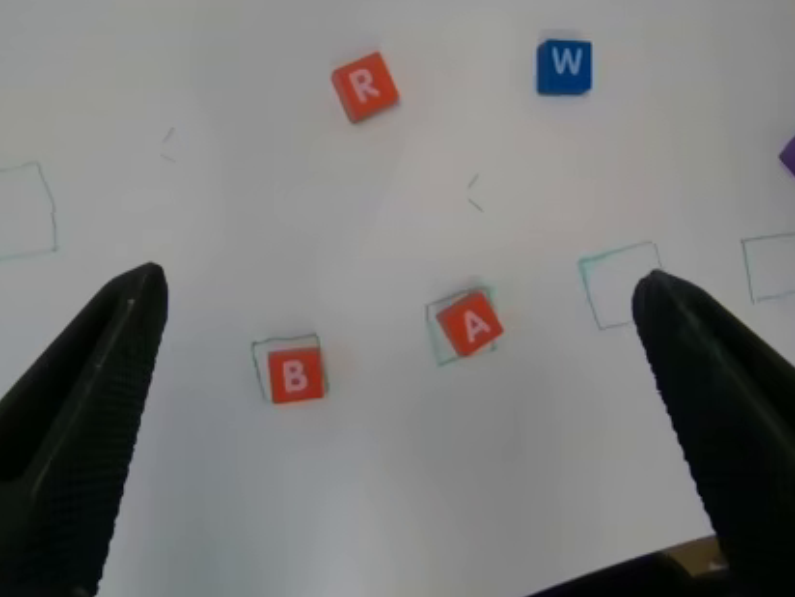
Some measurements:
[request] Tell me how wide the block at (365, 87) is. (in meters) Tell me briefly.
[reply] A grasp on the block at (365, 87) requires a jaw opening of about 0.033 meters.
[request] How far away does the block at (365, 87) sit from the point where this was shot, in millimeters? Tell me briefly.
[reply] From the viewpoint of this photo, the block at (365, 87) is 363 millimeters away.
